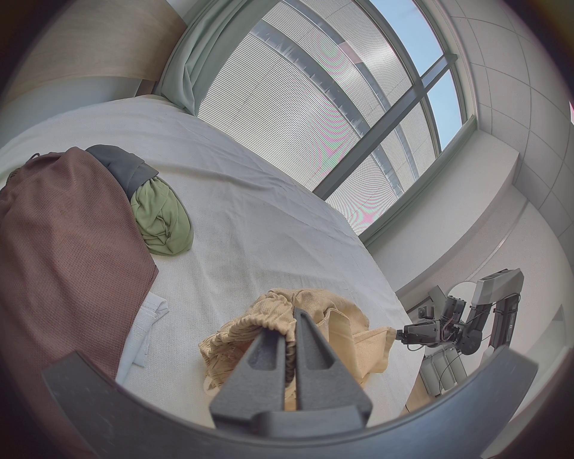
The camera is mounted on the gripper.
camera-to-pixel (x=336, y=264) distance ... 573 mm
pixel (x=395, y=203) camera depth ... 1696 mm
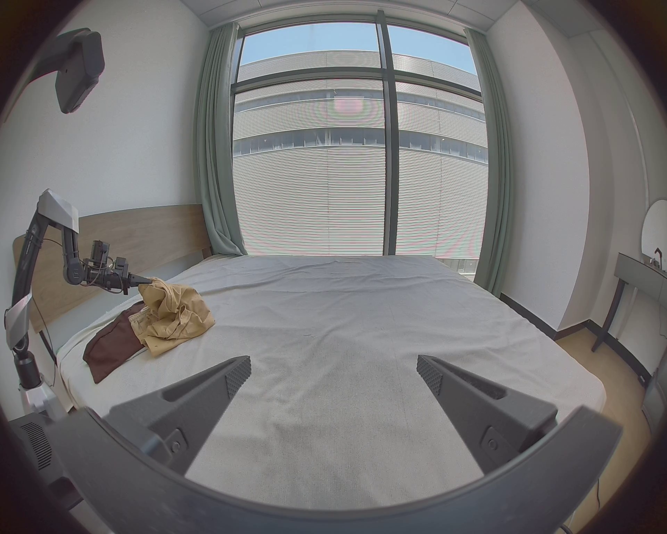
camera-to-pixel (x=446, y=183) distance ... 1282 mm
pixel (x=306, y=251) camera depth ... 1565 mm
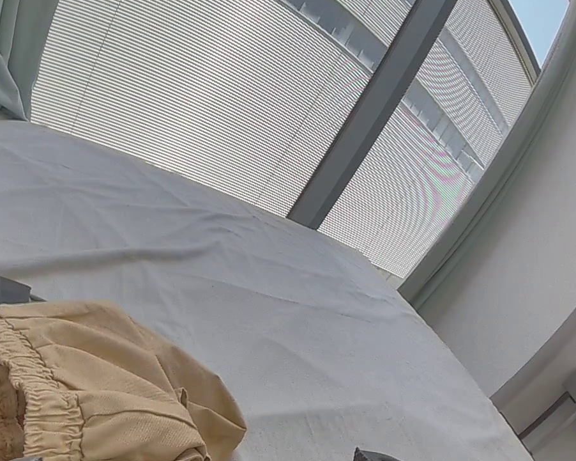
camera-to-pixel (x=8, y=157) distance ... 543 mm
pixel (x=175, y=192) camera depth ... 939 mm
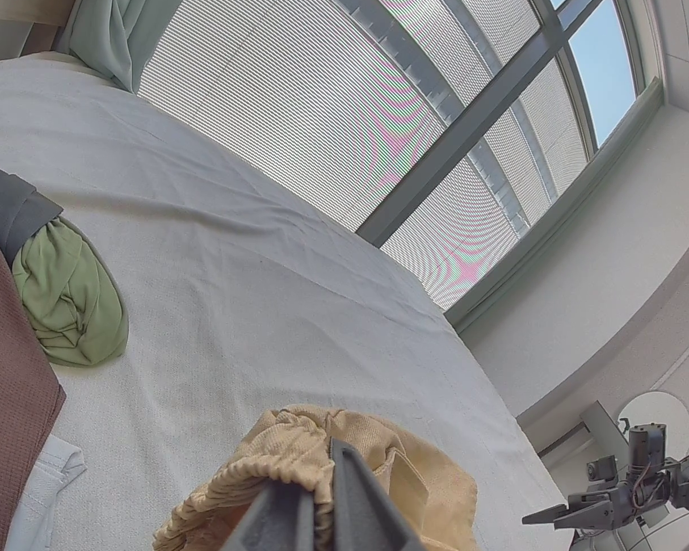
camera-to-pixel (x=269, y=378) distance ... 324 mm
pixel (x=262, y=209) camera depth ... 741 mm
